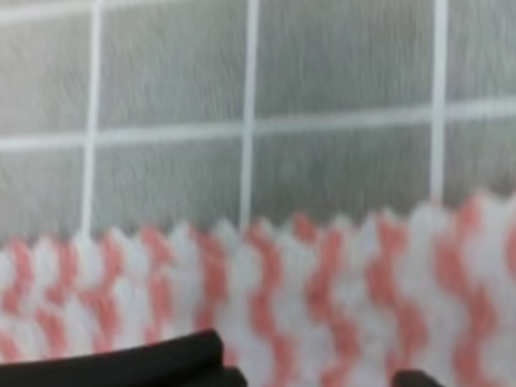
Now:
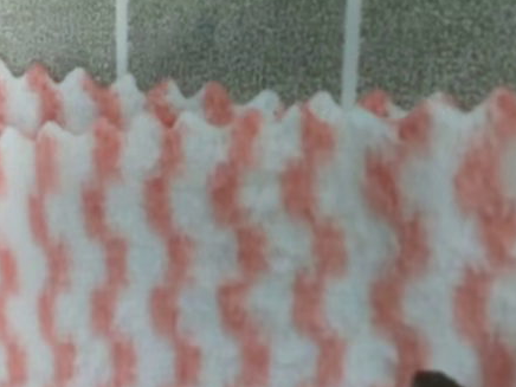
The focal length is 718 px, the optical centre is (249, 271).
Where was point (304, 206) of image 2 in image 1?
[400, 304]
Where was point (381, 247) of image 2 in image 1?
[467, 335]
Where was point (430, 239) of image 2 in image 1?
[508, 325]
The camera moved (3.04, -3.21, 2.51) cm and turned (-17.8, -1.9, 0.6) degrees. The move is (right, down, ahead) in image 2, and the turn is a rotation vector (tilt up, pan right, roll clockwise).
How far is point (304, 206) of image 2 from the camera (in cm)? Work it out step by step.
Match in image 1: (400, 304)
Lens distortion: small
Corrected for the turn = (400, 304) rotated by (17.8, 1.9, -0.6) degrees = (430, 74)
Parallax in y = 74 - 206 = -132 px
Pixels from centre = 74 - 271 = -197 px
Depth = (focal length * move down - pixels from centre * move ahead) / parallax = (718 * (-3.21) - (-197) * 2.51) / (-132) = (-2304.78 - (-494.47)) / (-132) = -1810.31 / (-132) = 13.7 cm
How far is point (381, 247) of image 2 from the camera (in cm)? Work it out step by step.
Match in image 1: (467, 335)
Lens distortion: small
Corrected for the turn = (467, 335) rotated by (17.8, 1.9, -0.6) degrees = (498, 106)
Parallax in y = 106 - 247 = -141 px
Pixels from centre = 106 - 271 = -165 px
Depth = (focal length * move down - pixels from centre * move ahead) / parallax = (718 * (-3.21) - (-165) * 2.51) / (-141) = (-2304.78 - (-414.15)) / (-141) = -1890.63 / (-141) = 13.4 cm
